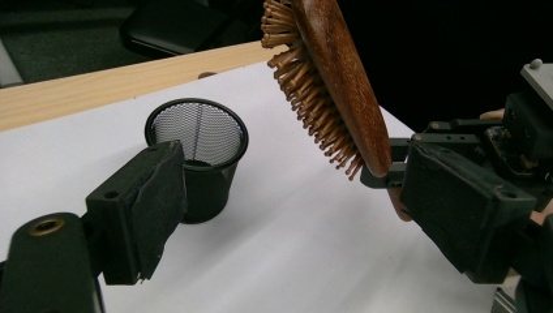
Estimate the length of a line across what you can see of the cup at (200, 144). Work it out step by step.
Real span ≈ 11.3 cm
Endpoints: (179, 100), (227, 200)
Apparent span = √((227 - 179)² + (200 - 100)²) = 111 px
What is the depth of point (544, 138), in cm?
17.6
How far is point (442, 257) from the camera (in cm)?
36.8
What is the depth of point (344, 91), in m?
0.14
